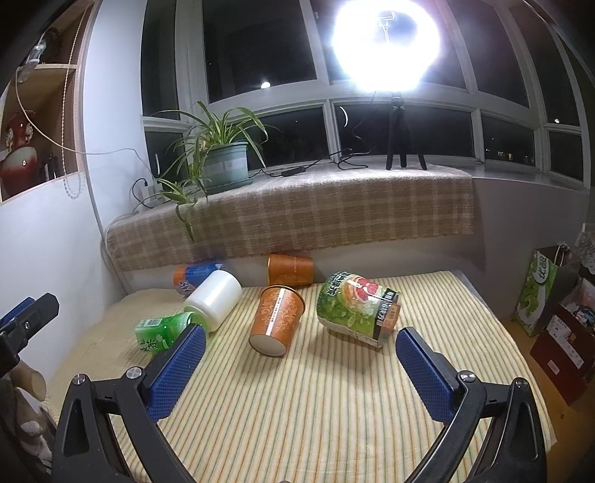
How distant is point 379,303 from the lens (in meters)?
0.256

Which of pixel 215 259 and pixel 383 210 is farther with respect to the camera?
pixel 215 259

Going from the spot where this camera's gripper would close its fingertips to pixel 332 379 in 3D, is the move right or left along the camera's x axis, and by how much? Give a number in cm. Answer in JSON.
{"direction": "right", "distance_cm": 4.0}

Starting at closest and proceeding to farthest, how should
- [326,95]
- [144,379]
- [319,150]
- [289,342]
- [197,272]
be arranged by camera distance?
[144,379], [289,342], [197,272], [326,95], [319,150]

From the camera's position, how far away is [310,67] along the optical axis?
86.0 centimetres

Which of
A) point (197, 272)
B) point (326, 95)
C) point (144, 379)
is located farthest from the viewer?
point (326, 95)

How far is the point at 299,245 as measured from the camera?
17.87 inches

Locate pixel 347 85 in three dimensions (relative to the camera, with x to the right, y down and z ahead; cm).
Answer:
(24.2, -85.9, 88.1)

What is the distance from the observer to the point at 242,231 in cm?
45.1

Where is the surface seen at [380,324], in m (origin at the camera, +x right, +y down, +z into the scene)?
(0.094, 0.077, 0.246)

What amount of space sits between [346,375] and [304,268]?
22.5 cm

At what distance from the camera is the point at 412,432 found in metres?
0.161

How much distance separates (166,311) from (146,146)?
2.245 feet

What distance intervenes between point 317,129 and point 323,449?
121.7 cm

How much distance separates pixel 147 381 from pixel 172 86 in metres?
1.398

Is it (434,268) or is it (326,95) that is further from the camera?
(326,95)

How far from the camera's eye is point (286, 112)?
3.308 ft

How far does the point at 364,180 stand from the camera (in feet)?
1.280

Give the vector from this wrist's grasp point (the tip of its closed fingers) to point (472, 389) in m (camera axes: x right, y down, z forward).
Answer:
(0.059, 0.009, -0.077)

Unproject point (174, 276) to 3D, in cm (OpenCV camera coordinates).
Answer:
(-27.5, 4.2, 45.0)

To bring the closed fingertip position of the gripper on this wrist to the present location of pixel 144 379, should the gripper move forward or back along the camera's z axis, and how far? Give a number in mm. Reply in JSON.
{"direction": "back", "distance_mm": 68}

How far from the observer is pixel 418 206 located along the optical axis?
1.298 feet

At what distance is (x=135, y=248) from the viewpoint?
489 mm

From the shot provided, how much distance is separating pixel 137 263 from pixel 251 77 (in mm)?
1065

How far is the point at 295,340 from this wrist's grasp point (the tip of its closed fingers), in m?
0.211

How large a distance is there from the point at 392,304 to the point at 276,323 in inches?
5.76

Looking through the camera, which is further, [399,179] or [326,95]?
[326,95]
